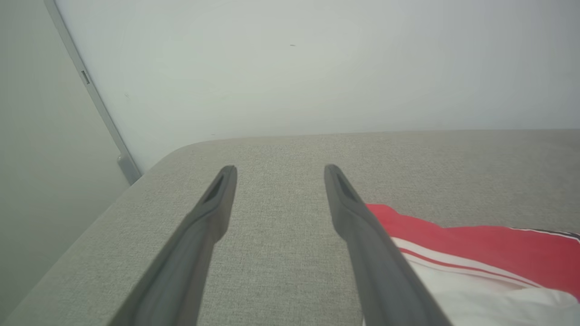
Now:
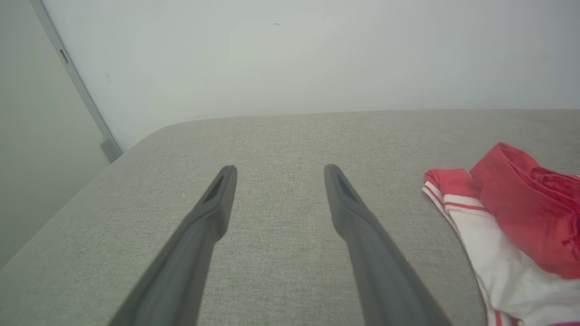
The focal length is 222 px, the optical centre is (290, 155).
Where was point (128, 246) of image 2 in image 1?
hidden
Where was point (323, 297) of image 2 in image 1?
out of view
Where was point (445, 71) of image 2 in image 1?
[465, 88]
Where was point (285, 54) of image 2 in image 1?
[301, 74]
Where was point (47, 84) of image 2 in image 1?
[69, 104]
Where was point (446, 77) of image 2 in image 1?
[466, 95]
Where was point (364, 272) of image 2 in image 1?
on the gripper
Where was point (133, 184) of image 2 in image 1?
[154, 212]
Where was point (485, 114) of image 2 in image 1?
[512, 136]
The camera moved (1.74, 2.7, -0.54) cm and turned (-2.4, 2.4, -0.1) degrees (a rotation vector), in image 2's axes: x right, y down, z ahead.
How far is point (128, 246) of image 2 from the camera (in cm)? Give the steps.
Same point in image 1: hidden, so can't triangulate
Depth: about 22.3 cm
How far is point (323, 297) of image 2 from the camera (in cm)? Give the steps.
Same point in image 1: out of view, so can't triangulate
Depth: about 17.1 cm
